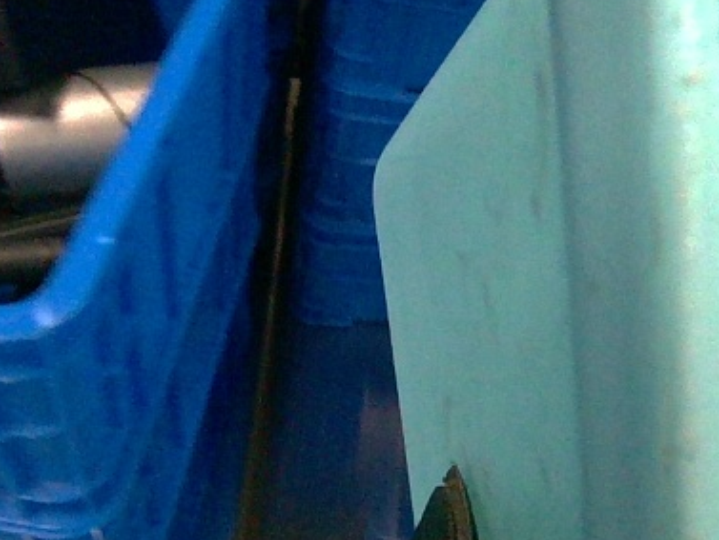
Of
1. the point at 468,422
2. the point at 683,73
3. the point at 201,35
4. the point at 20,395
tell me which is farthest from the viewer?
the point at 201,35

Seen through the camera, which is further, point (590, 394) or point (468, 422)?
point (468, 422)

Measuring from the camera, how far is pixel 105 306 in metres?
0.307

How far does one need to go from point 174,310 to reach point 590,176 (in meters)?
0.402

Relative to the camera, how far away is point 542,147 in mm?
67

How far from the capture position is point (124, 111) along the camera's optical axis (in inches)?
19.39

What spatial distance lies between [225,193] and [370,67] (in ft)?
0.607

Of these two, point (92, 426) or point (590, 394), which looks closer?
point (590, 394)

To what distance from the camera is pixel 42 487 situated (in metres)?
0.347

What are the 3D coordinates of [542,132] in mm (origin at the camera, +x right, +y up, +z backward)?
(16, 12, -67)

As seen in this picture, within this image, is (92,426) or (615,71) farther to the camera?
(92,426)

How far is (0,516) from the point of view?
36.1 cm

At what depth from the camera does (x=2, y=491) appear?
1.157 feet

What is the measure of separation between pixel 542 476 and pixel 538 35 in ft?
0.129

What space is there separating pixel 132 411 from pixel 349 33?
0.365 meters

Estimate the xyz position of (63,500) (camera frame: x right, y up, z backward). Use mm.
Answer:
(-135, -106, -353)

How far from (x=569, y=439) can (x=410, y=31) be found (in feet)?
1.949

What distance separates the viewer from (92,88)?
19.57 inches

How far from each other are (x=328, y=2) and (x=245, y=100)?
0.139m

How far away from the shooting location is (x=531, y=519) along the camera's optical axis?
72 mm

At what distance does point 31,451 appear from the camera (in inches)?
12.78

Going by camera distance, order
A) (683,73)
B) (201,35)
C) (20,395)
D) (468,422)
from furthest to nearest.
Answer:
(201,35), (20,395), (468,422), (683,73)

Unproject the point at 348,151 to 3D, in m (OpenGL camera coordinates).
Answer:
(-0.010, 0.106, -0.724)
